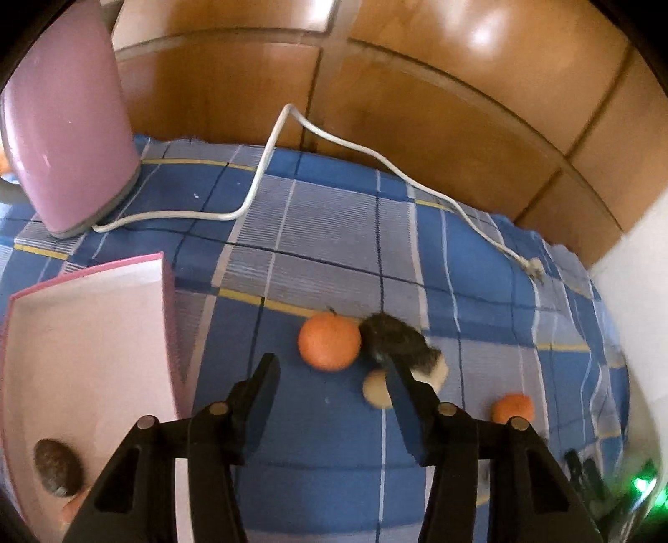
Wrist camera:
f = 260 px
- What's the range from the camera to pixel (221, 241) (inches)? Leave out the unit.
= 7.8
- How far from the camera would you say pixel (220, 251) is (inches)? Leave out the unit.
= 7.6
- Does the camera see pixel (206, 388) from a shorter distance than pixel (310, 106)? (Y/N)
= Y
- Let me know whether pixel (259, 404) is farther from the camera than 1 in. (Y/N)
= Y
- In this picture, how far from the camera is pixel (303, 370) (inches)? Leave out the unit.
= 6.6
